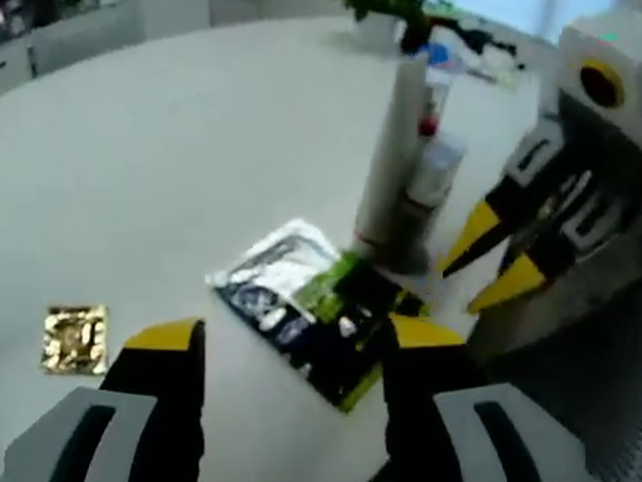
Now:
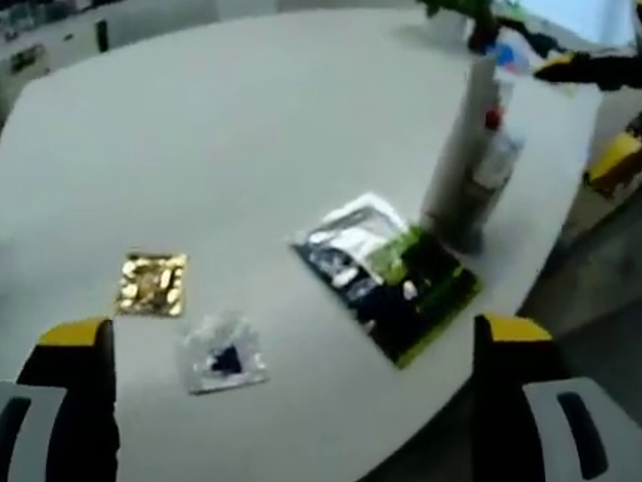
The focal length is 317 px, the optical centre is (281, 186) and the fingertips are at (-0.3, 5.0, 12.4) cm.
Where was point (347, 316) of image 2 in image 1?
[278, 362]
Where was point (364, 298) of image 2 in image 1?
[297, 340]
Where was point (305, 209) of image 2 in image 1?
[229, 244]
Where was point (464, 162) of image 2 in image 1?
[397, 180]
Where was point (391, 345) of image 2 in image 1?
[332, 389]
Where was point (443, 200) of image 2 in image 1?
[378, 222]
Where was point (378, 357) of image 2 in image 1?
[317, 404]
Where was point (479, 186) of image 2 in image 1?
[416, 204]
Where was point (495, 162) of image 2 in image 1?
[432, 179]
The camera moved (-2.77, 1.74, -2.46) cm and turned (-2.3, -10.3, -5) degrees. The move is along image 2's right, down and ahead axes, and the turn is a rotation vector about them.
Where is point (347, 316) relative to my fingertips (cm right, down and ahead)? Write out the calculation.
Same point in image 1: (278, 362)
Lens distortion: too large to triangulate
Depth ≈ 23.4 cm
Right of the camera ≈ 5.2 cm
Down from the camera ≈ 10.3 cm
Offset = (right, down, depth) - fingertips = (5.2, 10.3, 23.4) - (-0.3, 5.0, 12.4) = (5.5, 5.3, 11.0) cm
Is that point where the fingertips would close? no
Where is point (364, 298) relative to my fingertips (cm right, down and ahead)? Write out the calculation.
Same point in image 1: (297, 340)
Lens distortion: too large to triangulate
Depth ≈ 24.3 cm
Right of the camera ≈ 6.8 cm
Down from the camera ≈ 9.2 cm
Offset = (right, down, depth) - fingertips = (6.8, 9.2, 24.3) - (-0.3, 5.0, 12.4) = (7.1, 4.2, 11.9) cm
Is that point where the fingertips would close? no
